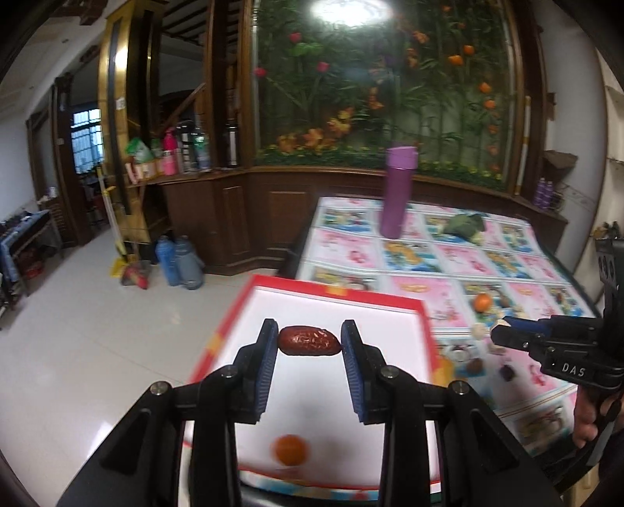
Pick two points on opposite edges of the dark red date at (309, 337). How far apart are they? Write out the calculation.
Physical size ≈ 1.5 cm
Opposite edges: (309, 326), (309, 355)
Size in pixels = 355 - 326 = 29 px
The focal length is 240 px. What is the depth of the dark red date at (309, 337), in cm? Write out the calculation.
Depth = focal length · physical size / size in pixels = 240 · 1.5 / 29 = 12.4 cm
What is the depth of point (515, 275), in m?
0.423
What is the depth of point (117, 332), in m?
1.180
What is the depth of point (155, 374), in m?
0.981
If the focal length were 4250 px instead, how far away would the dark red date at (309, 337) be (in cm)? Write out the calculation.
Depth = focal length · physical size / size in pixels = 4250 · 1.5 / 29 = 219.8 cm
